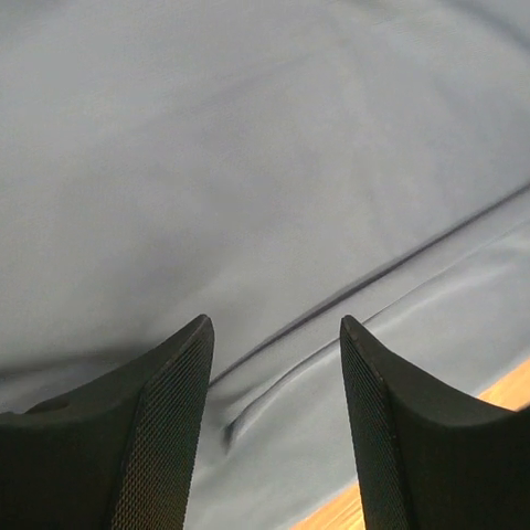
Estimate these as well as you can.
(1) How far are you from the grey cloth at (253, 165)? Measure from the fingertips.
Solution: That's about 0.072 metres.
